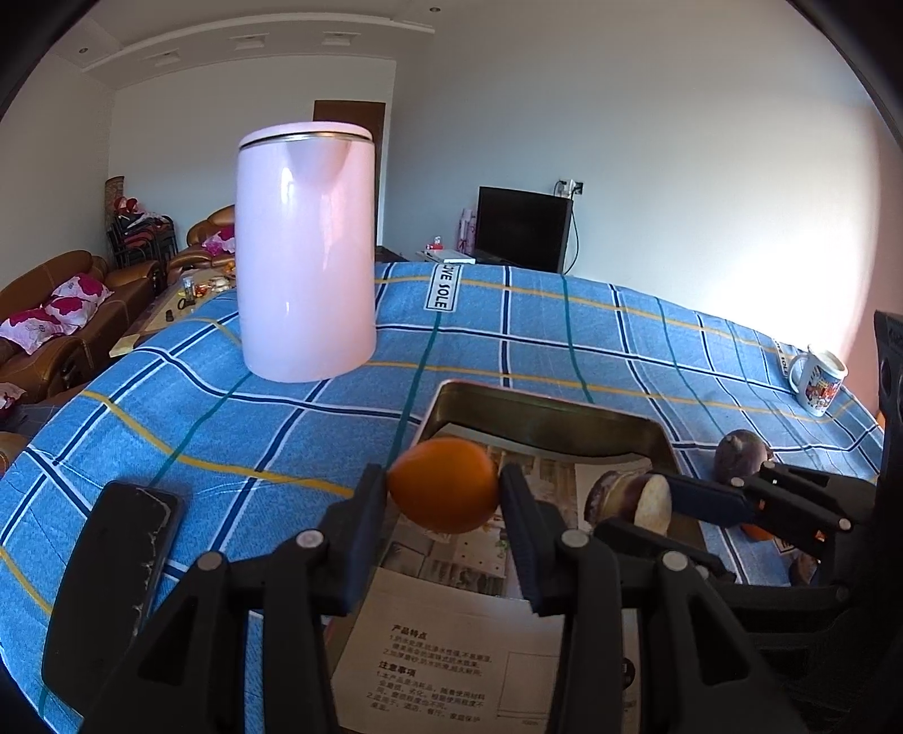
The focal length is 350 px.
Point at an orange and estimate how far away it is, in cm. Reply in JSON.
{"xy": [443, 483], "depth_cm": 10.5}
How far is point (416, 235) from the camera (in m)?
3.30
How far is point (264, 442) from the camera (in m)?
0.21
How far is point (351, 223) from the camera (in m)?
0.25
